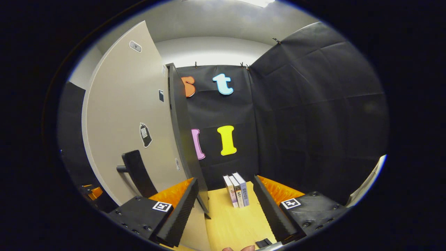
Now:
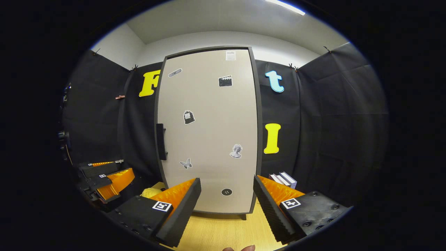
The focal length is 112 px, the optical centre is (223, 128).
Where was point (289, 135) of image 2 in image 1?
[244, 134]
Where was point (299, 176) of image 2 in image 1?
[266, 173]
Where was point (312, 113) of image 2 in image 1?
[265, 109]
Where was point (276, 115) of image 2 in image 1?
[227, 117]
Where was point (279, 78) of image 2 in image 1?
[228, 80]
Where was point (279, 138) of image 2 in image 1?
[234, 139]
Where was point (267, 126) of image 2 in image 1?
[219, 129]
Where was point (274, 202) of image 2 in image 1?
on the gripper
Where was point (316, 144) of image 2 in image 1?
[276, 140]
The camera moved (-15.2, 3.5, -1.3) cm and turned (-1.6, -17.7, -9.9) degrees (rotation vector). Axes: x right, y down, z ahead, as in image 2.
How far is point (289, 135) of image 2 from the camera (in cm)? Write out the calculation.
Same point in image 1: (244, 134)
Lens distortion: too large to triangulate
Depth ≈ 107.9 cm
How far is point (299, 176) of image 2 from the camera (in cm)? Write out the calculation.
Same point in image 1: (266, 173)
Lens distortion: too large to triangulate
Depth ≈ 86.7 cm
